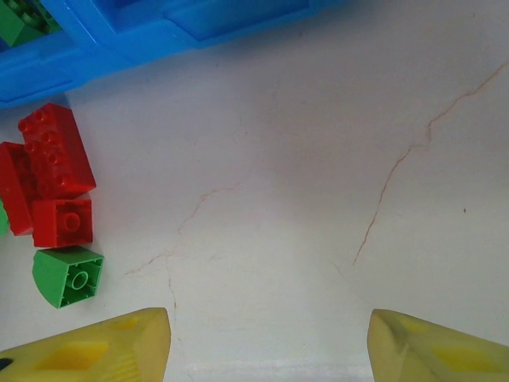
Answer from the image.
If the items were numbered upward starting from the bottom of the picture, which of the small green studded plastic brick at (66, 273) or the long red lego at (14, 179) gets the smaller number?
the small green studded plastic brick
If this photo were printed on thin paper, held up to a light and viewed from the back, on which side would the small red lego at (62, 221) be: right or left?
right
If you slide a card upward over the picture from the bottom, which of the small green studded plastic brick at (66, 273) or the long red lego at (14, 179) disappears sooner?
the small green studded plastic brick
